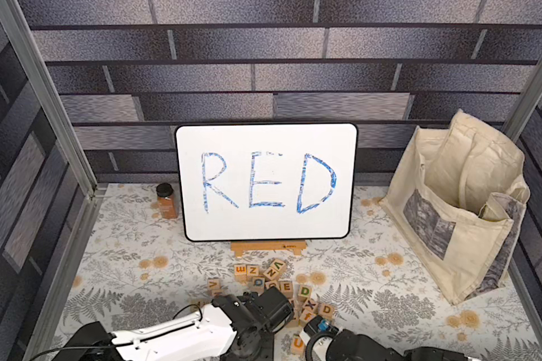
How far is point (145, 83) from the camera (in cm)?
101.6
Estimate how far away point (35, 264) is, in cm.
99.1
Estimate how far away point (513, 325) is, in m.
0.947
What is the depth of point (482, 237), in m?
0.849
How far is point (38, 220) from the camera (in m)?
1.009
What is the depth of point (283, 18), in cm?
90.4
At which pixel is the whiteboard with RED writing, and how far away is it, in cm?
(238, 182), 97.9 cm
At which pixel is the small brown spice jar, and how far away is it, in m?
(167, 201), 1.100 m
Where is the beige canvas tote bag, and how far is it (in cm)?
(457, 192), 105.5 cm
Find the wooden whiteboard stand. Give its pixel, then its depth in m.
(238, 246), 1.047 m
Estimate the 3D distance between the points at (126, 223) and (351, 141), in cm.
65.0
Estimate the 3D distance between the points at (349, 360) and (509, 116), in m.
0.886
